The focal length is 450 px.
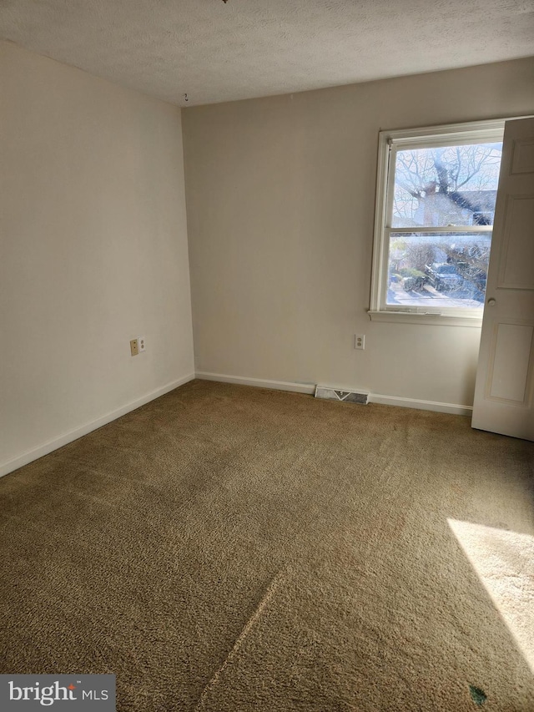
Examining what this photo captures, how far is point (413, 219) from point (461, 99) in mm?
781

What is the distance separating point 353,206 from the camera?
337cm

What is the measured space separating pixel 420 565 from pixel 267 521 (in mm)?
700

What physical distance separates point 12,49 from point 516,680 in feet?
11.5

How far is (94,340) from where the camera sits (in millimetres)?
3113

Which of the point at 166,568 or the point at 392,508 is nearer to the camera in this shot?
the point at 166,568

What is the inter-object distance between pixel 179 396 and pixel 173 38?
250 centimetres

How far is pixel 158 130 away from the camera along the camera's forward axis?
353 cm

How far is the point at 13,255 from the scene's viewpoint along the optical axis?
2.49m

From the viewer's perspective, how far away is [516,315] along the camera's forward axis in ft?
9.20

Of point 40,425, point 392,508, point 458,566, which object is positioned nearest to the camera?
point 458,566

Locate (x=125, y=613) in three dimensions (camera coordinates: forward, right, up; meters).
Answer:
(1.61, -0.51, -0.93)

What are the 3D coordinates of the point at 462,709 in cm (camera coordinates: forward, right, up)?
(128, 56, -101)

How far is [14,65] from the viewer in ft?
7.88

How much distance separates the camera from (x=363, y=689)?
1.33 meters

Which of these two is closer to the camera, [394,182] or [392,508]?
[392,508]

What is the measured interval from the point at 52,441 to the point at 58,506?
2.26 ft

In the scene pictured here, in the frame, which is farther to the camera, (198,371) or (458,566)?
(198,371)

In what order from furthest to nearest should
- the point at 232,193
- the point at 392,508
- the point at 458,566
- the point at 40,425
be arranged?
1. the point at 232,193
2. the point at 40,425
3. the point at 392,508
4. the point at 458,566

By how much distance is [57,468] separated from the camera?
264cm

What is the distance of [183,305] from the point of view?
4055mm

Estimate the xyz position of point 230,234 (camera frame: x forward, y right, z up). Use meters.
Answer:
(3.83, -0.31, 1.04)

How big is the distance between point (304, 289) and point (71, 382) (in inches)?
74.6
